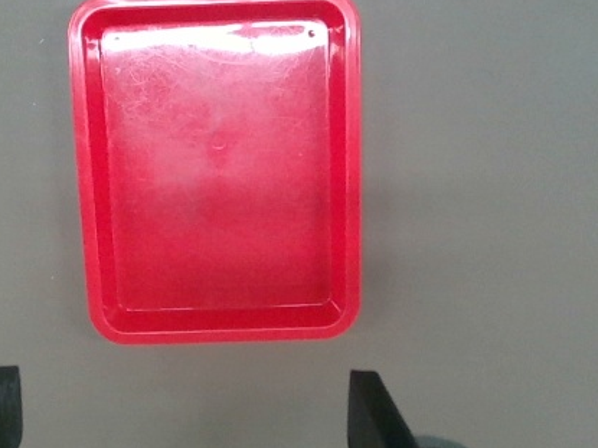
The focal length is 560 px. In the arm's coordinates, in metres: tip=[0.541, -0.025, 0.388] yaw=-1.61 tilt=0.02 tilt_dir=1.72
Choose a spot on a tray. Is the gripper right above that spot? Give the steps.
Tray: at (218, 98)
Going straight down, the gripper lands at: (221, 192)
Offset right in the image ≈ -0.001 m
Offset up in the image ≈ 0.091 m
Image right, in the arm's axes = (cos(yaw), sin(yaw)) = (cos(-1.61), sin(-1.61)) = (-0.039, -0.999)
Image up, in the arm's axes = (-sin(yaw), cos(yaw)) = (0.999, -0.039)
Move = offset right × image right + offset up × image up = -0.001 × (-0.039, -0.999) + 0.091 × (0.999, -0.039) = (0.091, -0.003) m
Target = tip + move = (0.541, -0.025) + (0.091, -0.003) = (0.632, -0.028) m
Length of the move = √(0.091² + (-0.003)²) = 0.091 m
Lined up (within 0.02 m)? 0.091 ≥ 0.02, so no
